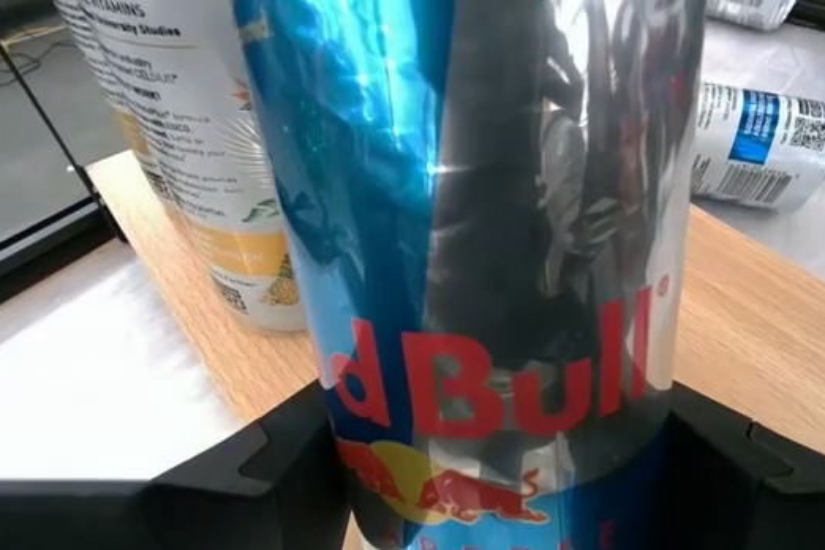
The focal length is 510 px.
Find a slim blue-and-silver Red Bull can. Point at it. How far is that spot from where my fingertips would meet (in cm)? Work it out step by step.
Where the fingertips would meet: pixel (478, 378), depth ≈ 11.0 cm
Slim blue-and-silver Red Bull can: pixel (498, 252), depth ≈ 5.6 cm
Forward = object depth - fingertip depth = 5.6 - 11.0 = -5.4 cm
Right of the fingertips ≈ -0.3 cm
Down from the fingertips ≈ -2.3 cm
Distance = √(forward² + right² + down²) = √((-5.4)² + (-0.3)² + (-2.3)²) = 5.9 cm
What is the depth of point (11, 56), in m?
2.095
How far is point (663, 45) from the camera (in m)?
0.055
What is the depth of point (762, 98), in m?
0.251
